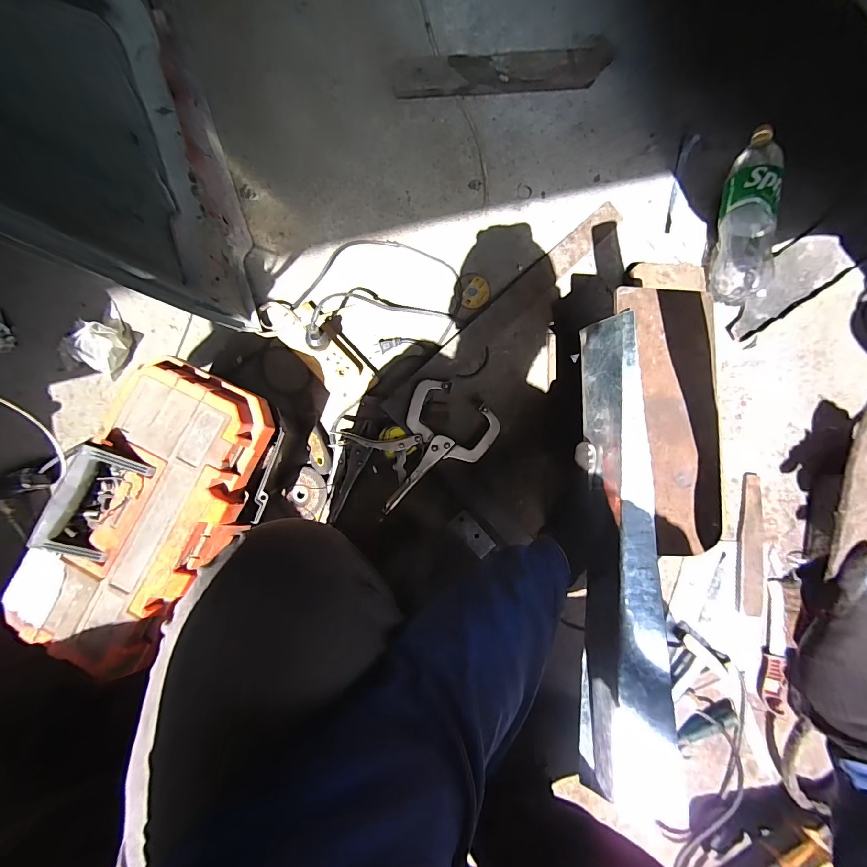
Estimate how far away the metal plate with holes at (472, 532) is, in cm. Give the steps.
Opposite edges: (455, 516), (489, 553)
Physical size ≈ 8.7 cm
Apparent size = √((489 − 455)² + (553 − 516)²) = 50 px
Focal length ≈ 380 px
Distance from the camera = focal length × physical size ÷ apparent size = 380 × 8.7 ÷ 50 = 66.1 cm
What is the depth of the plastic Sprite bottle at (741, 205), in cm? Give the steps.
Opposite edges: (763, 125), (733, 307)
Physical size ≈ 34.0 cm
Apparent size = √((763 − 733)² + (307 − 125)²) = 184 px
Distance from the camera = focal length × physical size ÷ apparent size = 380 × 34.0 ÷ 184 = 70.2 cm
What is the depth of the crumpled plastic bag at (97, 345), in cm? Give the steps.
Opposite edges: (64, 366), (131, 328)
Physical size ≈ 13.6 cm
Apparent size = √((131 − 64)² + (366 − 328)²) = 77 px
Distance from the camera = focal length × physical size ÷ apparent size = 380 × 13.6 ÷ 77 = 67.1 cm
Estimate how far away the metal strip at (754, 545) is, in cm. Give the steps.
Opposite edges: (753, 474), (752, 617)
Physical size ≈ 25.8 cm
Apparent size = √((753 − 752)² + (617 − 474)²) = 143 px
Distance from the camera = focal length × physical size ÷ apparent size = 380 × 25.8 ÷ 143 = 68.6 cm
